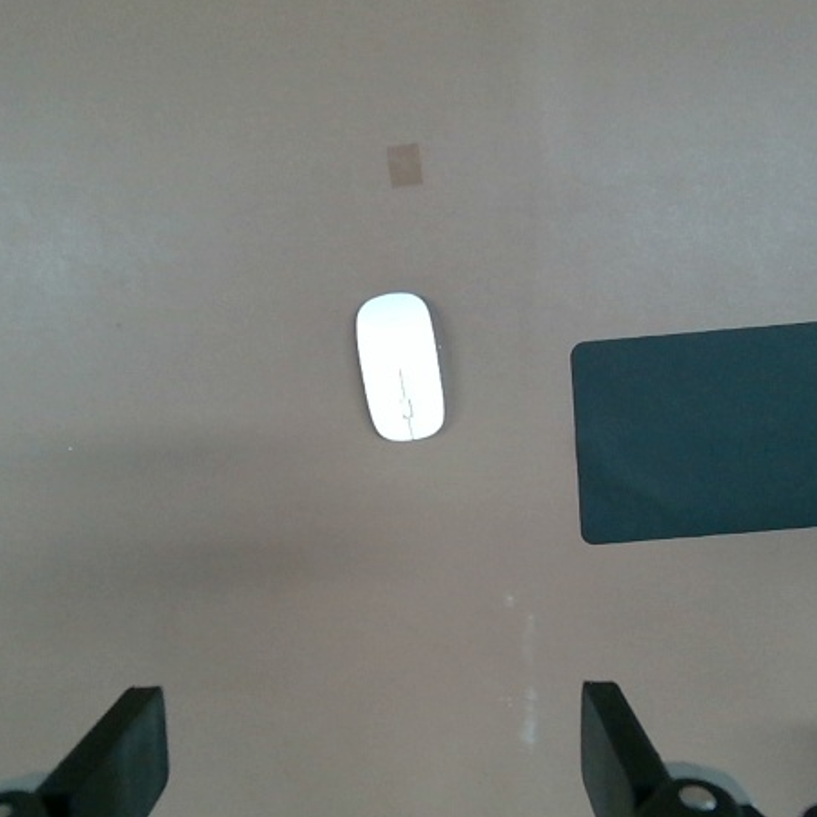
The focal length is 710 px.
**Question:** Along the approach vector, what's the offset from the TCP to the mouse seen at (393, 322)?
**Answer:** about 37.8 centimetres

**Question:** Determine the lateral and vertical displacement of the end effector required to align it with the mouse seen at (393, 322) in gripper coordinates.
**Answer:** 1.2 centimetres to the left / 11.1 centimetres up

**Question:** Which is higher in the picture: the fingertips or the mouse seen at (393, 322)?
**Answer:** the mouse seen at (393, 322)

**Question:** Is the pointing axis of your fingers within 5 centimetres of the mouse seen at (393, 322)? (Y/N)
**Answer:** N

